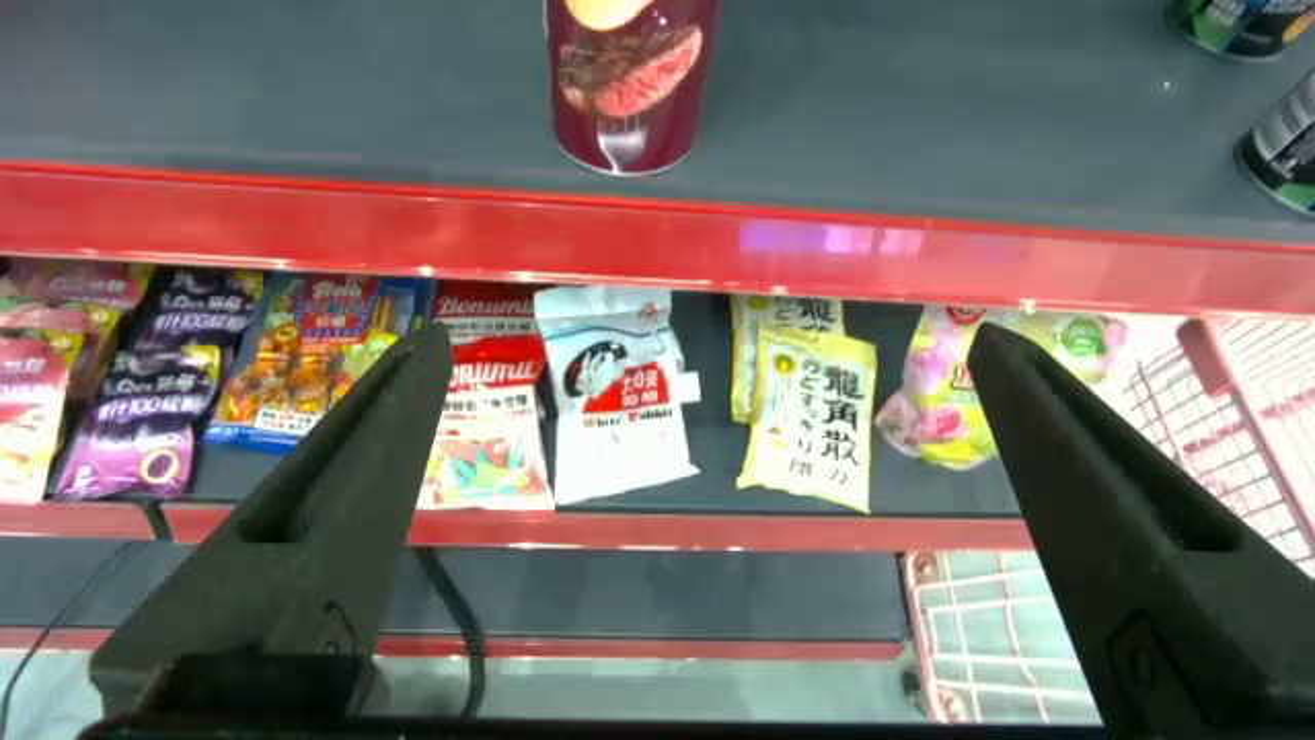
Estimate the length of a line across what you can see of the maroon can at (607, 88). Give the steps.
Physical span ≈ 6.1 cm
Endpoints: (551, 88), (703, 88)
Span in pixels = 703 − 551 = 152 px
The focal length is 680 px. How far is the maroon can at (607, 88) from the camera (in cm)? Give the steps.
Depth = focal length × physical span / span in pixels = 680 × 6.1 / 152 = 27.3 cm
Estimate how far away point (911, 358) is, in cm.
63.3
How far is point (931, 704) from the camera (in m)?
0.967
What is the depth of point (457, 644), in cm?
93.9
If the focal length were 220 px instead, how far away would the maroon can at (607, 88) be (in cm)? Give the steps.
Depth = focal length × physical span / span in pixels = 220 × 6.1 / 152 = 8.8 cm
